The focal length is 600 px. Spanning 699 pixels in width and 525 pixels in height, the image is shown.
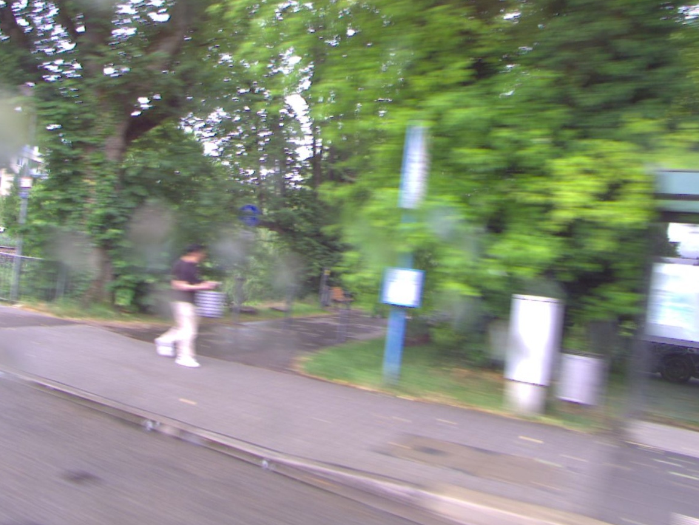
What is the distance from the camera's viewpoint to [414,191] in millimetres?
7957

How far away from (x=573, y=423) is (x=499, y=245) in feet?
9.06

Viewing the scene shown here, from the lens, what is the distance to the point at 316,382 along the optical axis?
806 centimetres

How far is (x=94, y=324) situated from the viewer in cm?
1114

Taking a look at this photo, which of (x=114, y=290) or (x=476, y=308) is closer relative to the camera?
(x=476, y=308)

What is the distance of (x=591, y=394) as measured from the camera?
21.8 feet

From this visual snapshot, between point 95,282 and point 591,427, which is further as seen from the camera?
point 95,282

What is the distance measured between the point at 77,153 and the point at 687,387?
1179cm

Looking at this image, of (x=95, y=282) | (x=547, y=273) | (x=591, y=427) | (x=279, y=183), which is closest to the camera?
(x=591, y=427)

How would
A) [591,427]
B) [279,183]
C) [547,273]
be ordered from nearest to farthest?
[591,427] → [547,273] → [279,183]

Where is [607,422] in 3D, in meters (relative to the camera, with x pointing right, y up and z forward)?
(3.07, -1.84, 7.37)

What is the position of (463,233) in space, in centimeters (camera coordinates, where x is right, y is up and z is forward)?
(154, 38, 829)

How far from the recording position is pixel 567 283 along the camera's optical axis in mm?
8710

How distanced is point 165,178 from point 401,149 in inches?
255

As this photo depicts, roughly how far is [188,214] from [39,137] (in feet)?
11.4

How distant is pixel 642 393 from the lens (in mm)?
8200

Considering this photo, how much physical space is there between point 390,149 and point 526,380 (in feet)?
12.2

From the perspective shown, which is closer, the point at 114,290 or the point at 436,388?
the point at 436,388

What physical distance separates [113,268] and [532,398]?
8.97 metres

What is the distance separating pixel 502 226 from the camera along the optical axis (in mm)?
8816

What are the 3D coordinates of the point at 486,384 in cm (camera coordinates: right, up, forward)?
(188, -163, 844)

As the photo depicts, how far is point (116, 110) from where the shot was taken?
40.7 ft

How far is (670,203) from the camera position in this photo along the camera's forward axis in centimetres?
711
